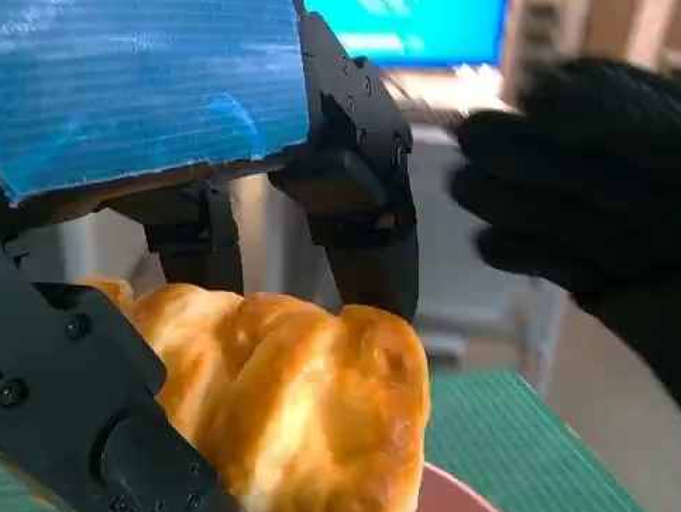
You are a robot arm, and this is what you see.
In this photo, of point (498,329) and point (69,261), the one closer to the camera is point (498,329).
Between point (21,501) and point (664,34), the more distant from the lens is point (664,34).
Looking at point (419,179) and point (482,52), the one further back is point (482,52).
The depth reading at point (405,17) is 4.3 feet.
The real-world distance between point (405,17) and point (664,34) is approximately 9.8 feet.
